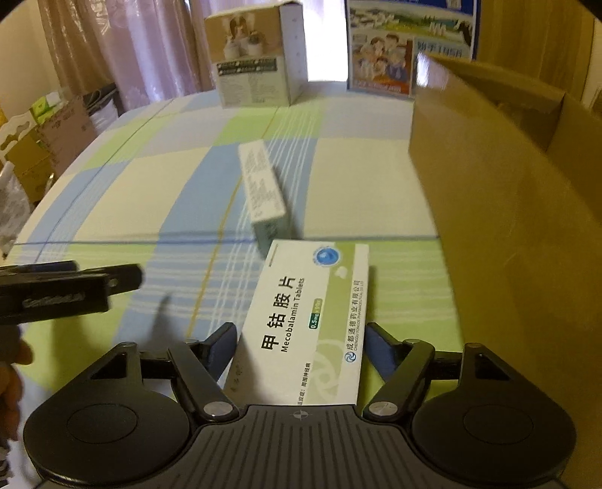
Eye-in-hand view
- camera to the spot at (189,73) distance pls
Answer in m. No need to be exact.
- Relative to the camera, the spot at (189,73) sits at a depth of 1.10 m.
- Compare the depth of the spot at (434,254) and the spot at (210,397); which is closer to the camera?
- In this photo, of the spot at (434,254) and the spot at (210,397), the one closer to the camera is the spot at (210,397).
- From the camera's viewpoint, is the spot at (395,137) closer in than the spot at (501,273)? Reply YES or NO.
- NO
